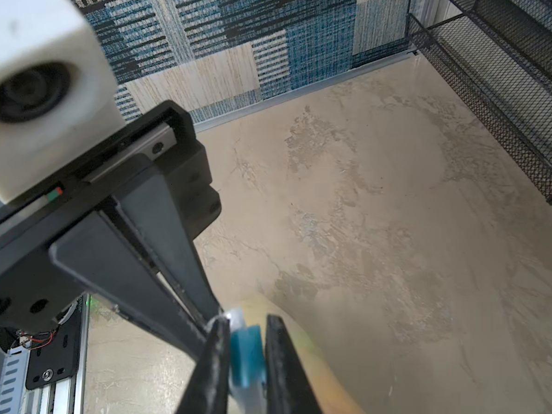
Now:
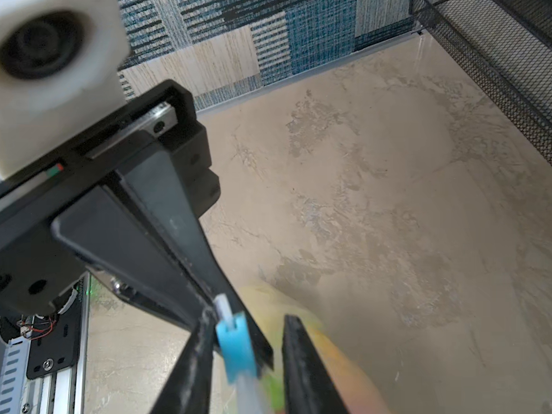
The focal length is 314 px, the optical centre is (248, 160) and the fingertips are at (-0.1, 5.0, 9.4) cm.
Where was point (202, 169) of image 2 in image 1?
[202, 186]
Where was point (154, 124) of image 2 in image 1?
[153, 145]
